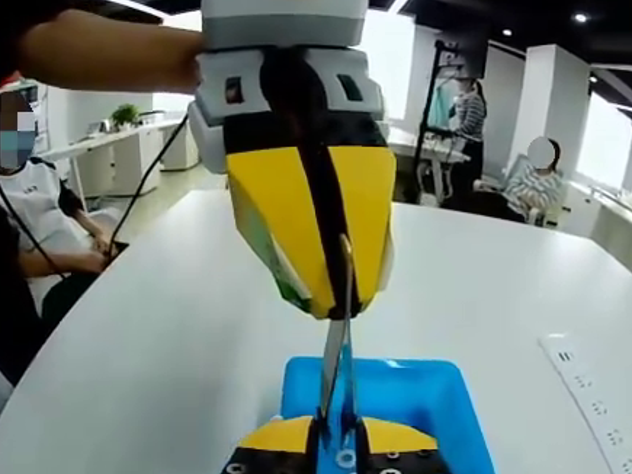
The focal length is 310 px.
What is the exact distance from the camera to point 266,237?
0.250 feet

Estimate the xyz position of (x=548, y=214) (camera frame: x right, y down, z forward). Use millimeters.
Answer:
(1597, -220, 1695)

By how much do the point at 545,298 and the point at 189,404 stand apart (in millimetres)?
488

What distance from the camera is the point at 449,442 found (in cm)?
15.9

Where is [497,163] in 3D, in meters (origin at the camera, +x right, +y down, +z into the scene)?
(2.521, -1.130, 3.738)

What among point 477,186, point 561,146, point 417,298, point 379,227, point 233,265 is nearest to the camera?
point 379,227

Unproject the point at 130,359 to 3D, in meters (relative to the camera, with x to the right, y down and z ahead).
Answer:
(-0.176, 0.106, 0.231)

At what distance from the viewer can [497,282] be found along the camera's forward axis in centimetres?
40.1

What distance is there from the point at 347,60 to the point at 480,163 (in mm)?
2386

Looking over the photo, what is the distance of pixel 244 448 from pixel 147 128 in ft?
11.681

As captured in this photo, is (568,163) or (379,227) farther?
(568,163)

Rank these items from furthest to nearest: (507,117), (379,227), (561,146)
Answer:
(507,117), (561,146), (379,227)

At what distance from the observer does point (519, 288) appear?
391 millimetres

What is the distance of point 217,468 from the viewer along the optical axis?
0.154 m

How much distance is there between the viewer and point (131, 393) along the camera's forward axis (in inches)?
7.83

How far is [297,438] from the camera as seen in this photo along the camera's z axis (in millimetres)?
82

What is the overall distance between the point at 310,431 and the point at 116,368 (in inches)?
9.00

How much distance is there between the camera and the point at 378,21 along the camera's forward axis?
11.250 feet

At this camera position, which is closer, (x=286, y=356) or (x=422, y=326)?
(x=286, y=356)

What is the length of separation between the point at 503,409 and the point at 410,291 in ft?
0.622

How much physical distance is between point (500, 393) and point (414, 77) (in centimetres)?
440.4

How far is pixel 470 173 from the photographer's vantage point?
2099 mm
